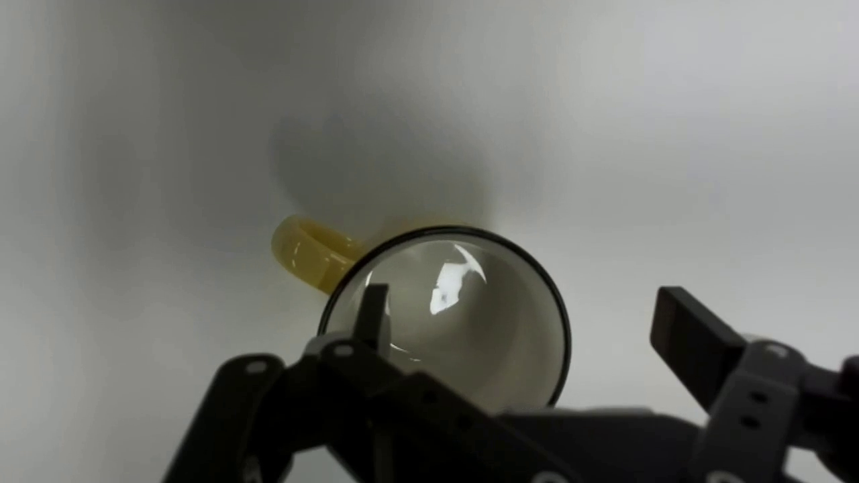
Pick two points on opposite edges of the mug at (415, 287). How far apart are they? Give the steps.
True span ≈ 12.6 cm
Opposite edges: (279, 225), (569, 358)
Span in pixels = sqrt((569 - 279)^2 + (358 - 225)^2) = 319 px
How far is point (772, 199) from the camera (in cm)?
27.0
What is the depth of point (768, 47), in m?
0.253
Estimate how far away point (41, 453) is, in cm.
25.9
